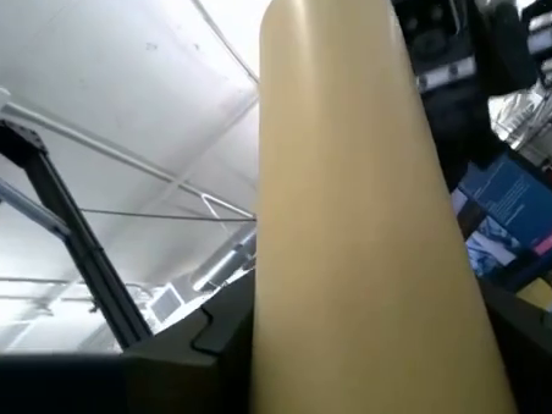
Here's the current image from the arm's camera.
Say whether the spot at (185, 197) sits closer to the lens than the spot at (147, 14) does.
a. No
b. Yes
a. No

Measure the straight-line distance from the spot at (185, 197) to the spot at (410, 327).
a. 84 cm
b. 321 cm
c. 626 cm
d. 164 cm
b. 321 cm

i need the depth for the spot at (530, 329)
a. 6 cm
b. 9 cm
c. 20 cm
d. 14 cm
a. 6 cm

